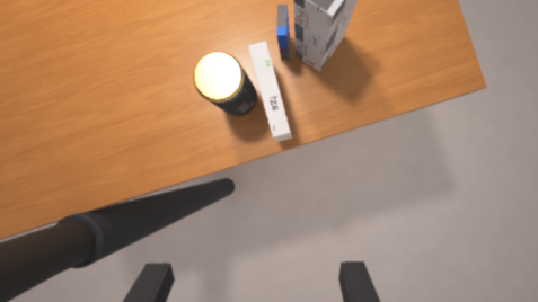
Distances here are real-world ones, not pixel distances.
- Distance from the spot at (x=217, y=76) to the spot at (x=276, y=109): 3.5 inches
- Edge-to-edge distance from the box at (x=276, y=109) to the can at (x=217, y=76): 0.5 inches
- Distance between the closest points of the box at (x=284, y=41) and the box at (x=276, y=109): 0.6 inches
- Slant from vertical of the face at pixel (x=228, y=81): 90 degrees
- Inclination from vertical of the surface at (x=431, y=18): 90 degrees
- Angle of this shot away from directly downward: 7 degrees
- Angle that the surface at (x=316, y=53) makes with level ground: 90 degrees
